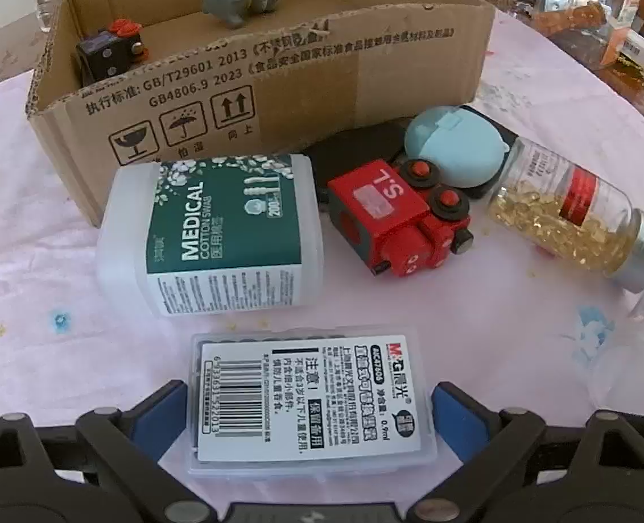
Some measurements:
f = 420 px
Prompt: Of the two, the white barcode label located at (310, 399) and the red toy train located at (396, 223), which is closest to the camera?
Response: The white barcode label

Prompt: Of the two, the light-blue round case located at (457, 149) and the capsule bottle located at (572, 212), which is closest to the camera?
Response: The capsule bottle

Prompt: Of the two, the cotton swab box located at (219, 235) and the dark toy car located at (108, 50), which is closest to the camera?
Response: The cotton swab box

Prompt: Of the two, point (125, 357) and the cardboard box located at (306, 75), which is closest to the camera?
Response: Point (125, 357)

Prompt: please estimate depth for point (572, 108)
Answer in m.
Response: 0.281 meters

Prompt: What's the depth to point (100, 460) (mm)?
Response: 69 millimeters

